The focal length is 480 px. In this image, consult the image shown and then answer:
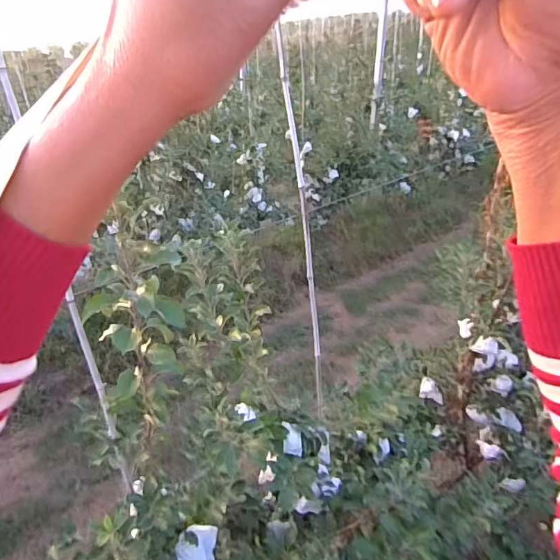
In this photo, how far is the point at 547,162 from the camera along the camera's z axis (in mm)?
251

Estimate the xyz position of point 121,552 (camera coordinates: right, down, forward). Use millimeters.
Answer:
(-395, 658, 1159)

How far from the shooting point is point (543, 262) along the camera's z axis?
0.275 m

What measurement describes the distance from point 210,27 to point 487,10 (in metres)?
0.129

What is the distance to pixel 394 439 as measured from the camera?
228.9 cm

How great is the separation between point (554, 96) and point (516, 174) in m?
0.043

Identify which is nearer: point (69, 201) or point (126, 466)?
point (69, 201)

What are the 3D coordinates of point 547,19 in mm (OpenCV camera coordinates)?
(100, -102, 203)

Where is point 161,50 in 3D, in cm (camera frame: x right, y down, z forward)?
(-4.5, -8.6, 17.1)

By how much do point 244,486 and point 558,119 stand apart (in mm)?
1906

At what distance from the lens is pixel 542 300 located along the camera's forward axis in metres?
0.284

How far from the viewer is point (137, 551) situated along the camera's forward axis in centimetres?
117.0

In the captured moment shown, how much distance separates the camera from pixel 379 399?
5.782 feet

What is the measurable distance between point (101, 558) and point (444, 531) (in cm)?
131.6

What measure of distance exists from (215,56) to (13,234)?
0.105 meters

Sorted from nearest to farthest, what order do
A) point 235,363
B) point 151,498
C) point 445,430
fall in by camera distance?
point 151,498
point 235,363
point 445,430

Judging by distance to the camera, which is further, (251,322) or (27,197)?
(251,322)

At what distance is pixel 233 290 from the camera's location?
150.9cm

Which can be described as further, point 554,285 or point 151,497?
point 151,497

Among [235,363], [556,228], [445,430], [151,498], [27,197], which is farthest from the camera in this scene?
[445,430]

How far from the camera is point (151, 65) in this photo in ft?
0.571

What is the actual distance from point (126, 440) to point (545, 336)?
4.000 ft

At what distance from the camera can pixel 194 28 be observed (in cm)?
16.9
